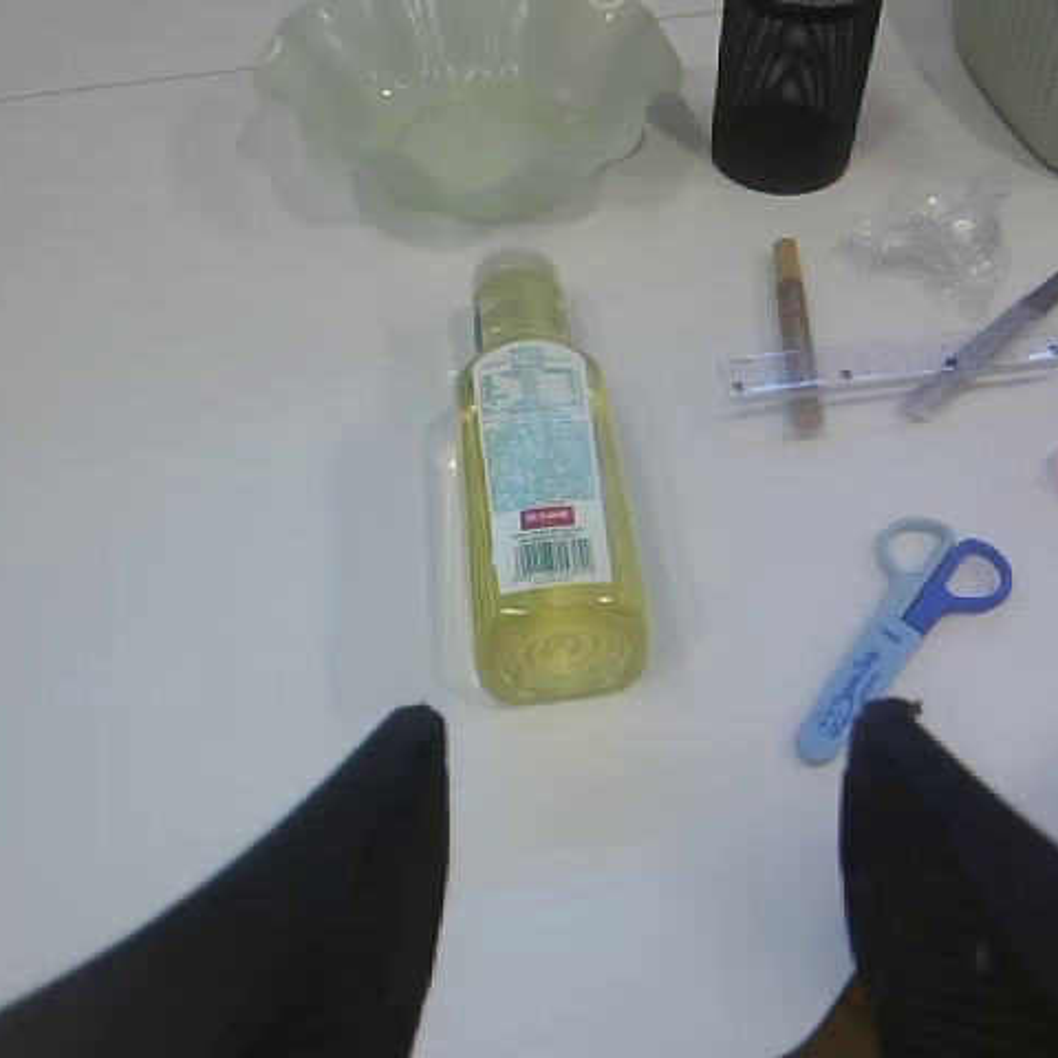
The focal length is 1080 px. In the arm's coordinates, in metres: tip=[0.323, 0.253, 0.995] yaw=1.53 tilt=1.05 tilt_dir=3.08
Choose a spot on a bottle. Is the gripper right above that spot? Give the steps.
Bottle: at (541, 510)
Going straight down, the gripper lands: below the image
Offset right in the image ≈ -0.024 m
Offset up in the image ≈ 0.178 m
Image right, in the arm's axes = (cos(yaw), sin(yaw)) = (cos(1.53), sin(1.53)) = (0.041, 0.999)
Image up, in the arm's axes = (-sin(yaw), cos(yaw)) = (-0.999, 0.041)
Move = offset right × image right + offset up × image up = -0.024 × (0.041, 0.999) + 0.178 × (-0.999, 0.041) = (-0.179, -0.017) m
New position = tip + move = (0.323, 0.253) + (-0.179, -0.017) = (0.144, 0.236) m
Distance to move = √((-0.179)² + (-0.017)²) = 0.180 m
Lined up (within 0.02 m)? 0.180 ≥ 0.02, so no
